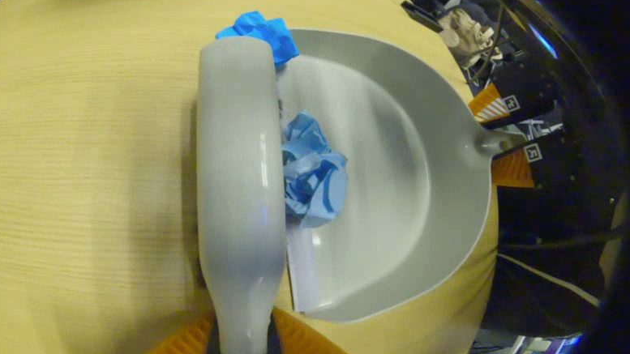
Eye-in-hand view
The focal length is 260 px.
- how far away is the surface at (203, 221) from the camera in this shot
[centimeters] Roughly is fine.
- 9 centimetres
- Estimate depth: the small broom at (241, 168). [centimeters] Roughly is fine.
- 9 centimetres
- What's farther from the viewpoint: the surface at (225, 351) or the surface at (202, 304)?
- The surface at (202, 304)
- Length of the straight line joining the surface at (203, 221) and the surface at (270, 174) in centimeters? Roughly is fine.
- 3 centimetres
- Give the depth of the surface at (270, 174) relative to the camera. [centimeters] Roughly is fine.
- 10 centimetres
